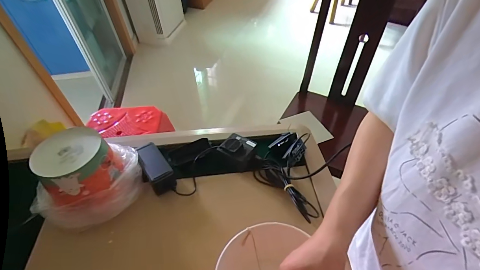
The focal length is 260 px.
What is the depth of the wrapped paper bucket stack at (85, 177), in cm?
55.6
